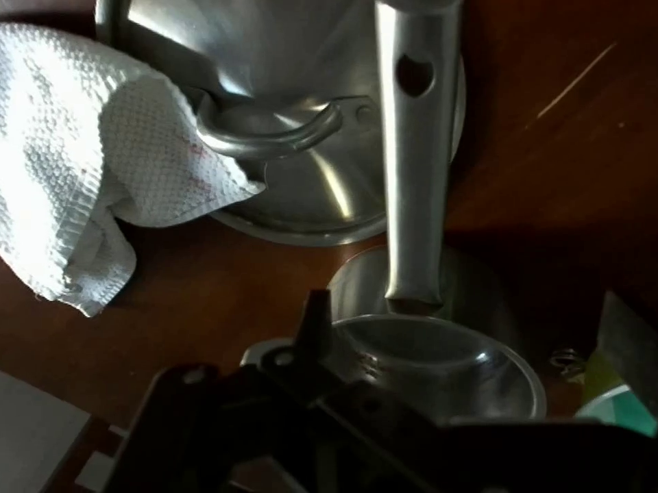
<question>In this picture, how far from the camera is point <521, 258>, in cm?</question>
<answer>Point <521, 258> sits 29.7 cm from the camera.</answer>
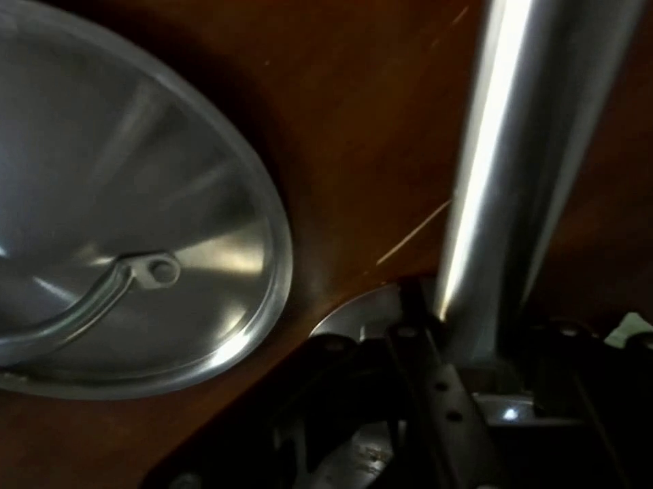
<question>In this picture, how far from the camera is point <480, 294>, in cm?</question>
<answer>Point <480, 294> sits 12.1 cm from the camera.</answer>
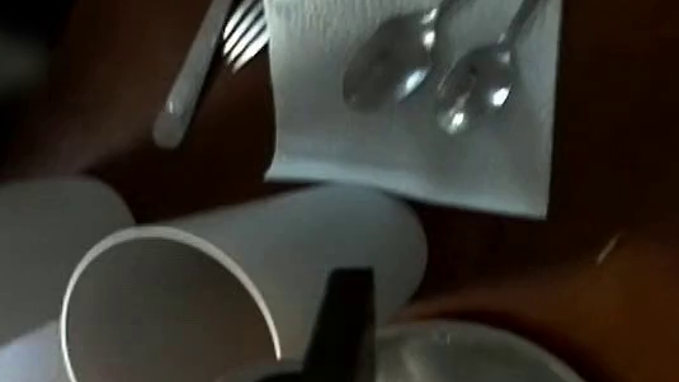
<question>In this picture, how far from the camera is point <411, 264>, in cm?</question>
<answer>Point <411, 264> sits 45.0 cm from the camera.</answer>
